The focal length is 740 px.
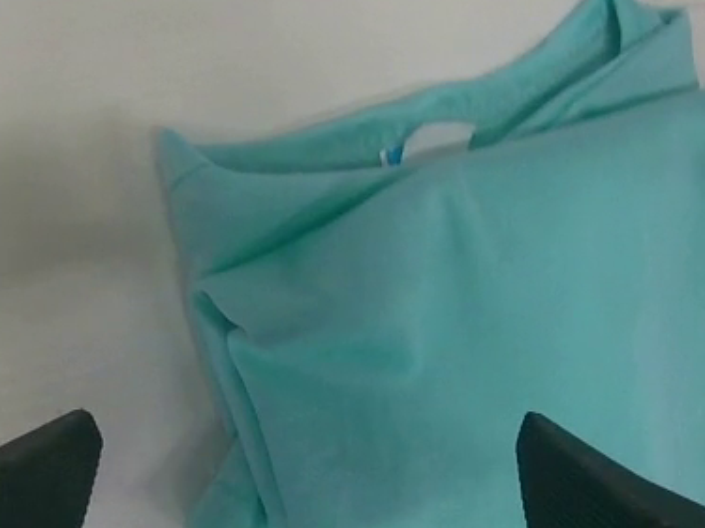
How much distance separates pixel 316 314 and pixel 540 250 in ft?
0.225

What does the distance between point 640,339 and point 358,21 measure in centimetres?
12.7

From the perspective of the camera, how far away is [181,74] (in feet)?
0.634

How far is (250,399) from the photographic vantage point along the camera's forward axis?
0.611ft

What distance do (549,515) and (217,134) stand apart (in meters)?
0.129

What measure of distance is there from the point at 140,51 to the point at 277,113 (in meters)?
0.039

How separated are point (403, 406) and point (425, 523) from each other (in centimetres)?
3.4

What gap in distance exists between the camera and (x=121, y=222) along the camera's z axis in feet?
0.618

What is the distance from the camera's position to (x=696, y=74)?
0.940 ft

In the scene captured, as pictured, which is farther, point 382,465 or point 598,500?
point 382,465

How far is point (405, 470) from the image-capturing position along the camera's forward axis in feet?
0.659

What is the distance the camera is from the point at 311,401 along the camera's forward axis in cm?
19.0

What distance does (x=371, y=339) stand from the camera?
7.39 inches

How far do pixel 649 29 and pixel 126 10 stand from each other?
176mm

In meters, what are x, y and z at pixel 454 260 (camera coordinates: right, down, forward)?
(0.026, -0.001, 0.194)

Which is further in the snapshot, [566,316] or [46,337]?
[566,316]

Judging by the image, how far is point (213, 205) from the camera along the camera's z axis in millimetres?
175

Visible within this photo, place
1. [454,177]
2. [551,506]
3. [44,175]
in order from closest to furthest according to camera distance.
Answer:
[551,506]
[44,175]
[454,177]

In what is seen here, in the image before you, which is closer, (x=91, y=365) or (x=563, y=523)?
(x=563, y=523)

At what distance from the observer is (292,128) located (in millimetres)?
209

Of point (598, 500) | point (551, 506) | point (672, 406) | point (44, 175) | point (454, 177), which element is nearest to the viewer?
point (598, 500)

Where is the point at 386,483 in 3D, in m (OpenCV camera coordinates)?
(0.009, 0.060, 0.198)

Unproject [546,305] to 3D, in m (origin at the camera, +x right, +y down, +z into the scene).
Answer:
(0.055, 0.012, 0.210)
